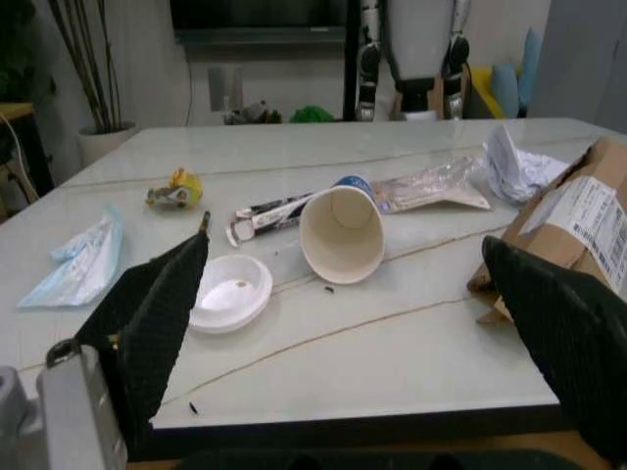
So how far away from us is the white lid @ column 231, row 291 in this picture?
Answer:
33.5 cm, roughly.
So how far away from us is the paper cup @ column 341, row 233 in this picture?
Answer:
35.2 cm, roughly.
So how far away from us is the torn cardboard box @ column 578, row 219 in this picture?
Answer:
29.9 cm, roughly.
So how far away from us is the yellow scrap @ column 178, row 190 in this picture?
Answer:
46.2 cm, roughly.
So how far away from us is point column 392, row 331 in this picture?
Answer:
29.5 cm, roughly.
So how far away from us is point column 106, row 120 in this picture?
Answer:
222.0 cm, roughly.
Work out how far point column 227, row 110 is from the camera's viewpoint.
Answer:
Point column 227, row 110 sits about 195.1 cm away.
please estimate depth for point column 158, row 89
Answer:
I'd estimate 238.7 cm.
